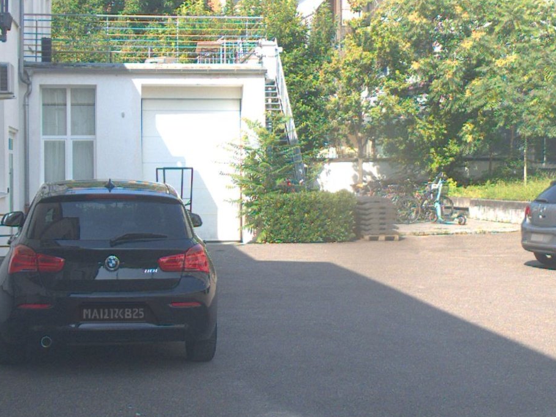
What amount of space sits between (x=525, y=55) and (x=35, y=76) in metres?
14.5

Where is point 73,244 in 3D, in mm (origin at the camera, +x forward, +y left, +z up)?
(7381, 1532, -257)

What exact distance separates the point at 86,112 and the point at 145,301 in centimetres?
1693

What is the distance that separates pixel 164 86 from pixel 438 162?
11.2 m

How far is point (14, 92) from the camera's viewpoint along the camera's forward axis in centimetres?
2139

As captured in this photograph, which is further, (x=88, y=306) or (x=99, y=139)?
(x=99, y=139)

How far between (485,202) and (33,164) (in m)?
12.8

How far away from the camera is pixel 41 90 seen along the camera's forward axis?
2297 cm

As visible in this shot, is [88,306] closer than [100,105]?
Yes

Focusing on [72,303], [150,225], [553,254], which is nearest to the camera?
[72,303]

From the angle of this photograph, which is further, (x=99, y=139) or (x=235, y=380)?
(x=99, y=139)

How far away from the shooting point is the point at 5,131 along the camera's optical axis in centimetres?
1969

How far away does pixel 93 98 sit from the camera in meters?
23.7

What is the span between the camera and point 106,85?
23.1 m

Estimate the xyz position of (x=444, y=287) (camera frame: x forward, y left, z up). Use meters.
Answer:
(13.37, -2.24, -1.01)

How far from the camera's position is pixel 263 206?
73.1 feet

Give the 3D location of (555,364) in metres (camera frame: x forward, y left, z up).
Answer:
(8.11, -2.25, -1.20)

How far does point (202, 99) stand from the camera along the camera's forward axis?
24157 mm

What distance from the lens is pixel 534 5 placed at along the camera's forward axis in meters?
31.4

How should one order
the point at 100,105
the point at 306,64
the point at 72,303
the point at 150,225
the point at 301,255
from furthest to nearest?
1. the point at 306,64
2. the point at 100,105
3. the point at 301,255
4. the point at 150,225
5. the point at 72,303

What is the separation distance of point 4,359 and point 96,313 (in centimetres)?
103

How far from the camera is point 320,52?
3621 centimetres

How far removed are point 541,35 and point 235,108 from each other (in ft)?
40.6
